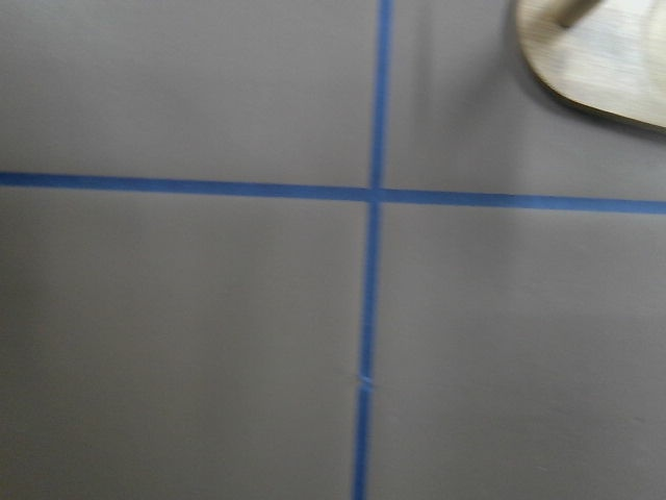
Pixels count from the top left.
How far away from the viewer does point (x=392, y=454) sit? Write numbers in words.
Answer: Three hundred forty-five millimetres
If you stretched a string from point (x=392, y=454) straight to point (x=365, y=322), how long would it be? Write numbers in words.
Answer: Ninety-six millimetres
what depth is point (x=354, y=139) at
Write numbers in words.
Answer: Three hundred forty-five millimetres
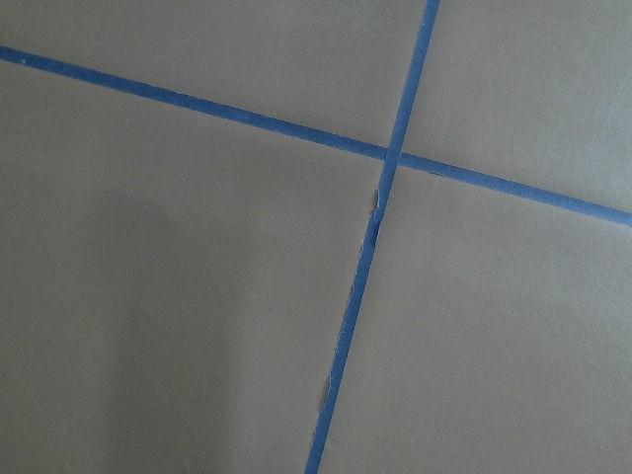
How far away from the viewer does point (x=357, y=233) sit? Write numbers in words.
Answer: Three hundred fifty-seven millimetres
If you stretched a string from point (x=205, y=303) straight to point (x=357, y=233), how long would it be? Write numbers in words.
Answer: One hundred thirty millimetres
what depth is point (x=451, y=124) at
Write numbers in words.
Answer: Three hundred fifty-nine millimetres
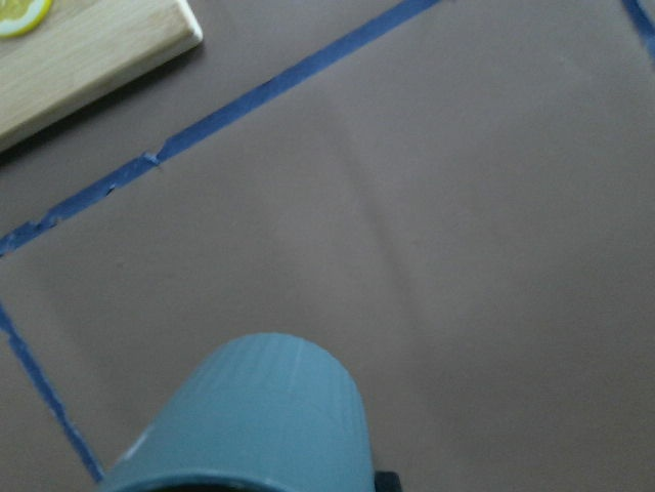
How far away from the viewer does point (x=294, y=453) sit? Write numbers in words.
Answer: One hundred eleven millimetres
If you stretched a string from point (x=294, y=453) straight to point (x=459, y=352), how long would it be? Write numbers in words.
Answer: One hundred seventy-seven millimetres
what depth is point (x=31, y=22) at
Write numbers in words.
Answer: Two hundred forty-two millimetres
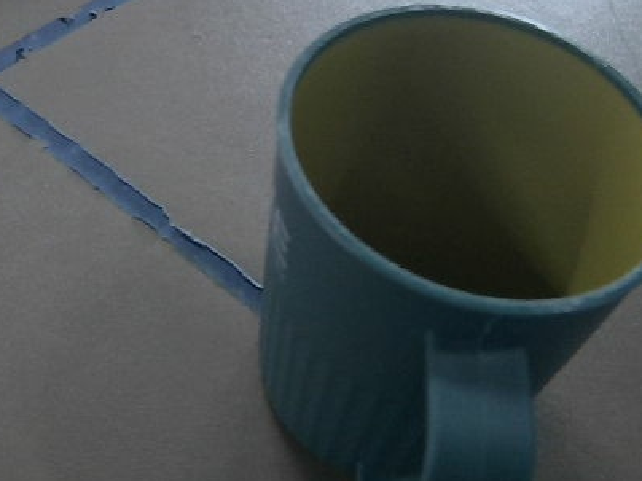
How far away from the viewer does point (x=504, y=136) sit? Write numbers in words.
Answer: One hundred eighty-nine millimetres
If you stretched a string from point (x=609, y=295) straight to point (x=419, y=137), how long would it be? Write numbers in words.
Answer: Seventy-nine millimetres
what depth is point (x=236, y=293) at
Write numbers in words.
Answer: Two hundred thirty millimetres
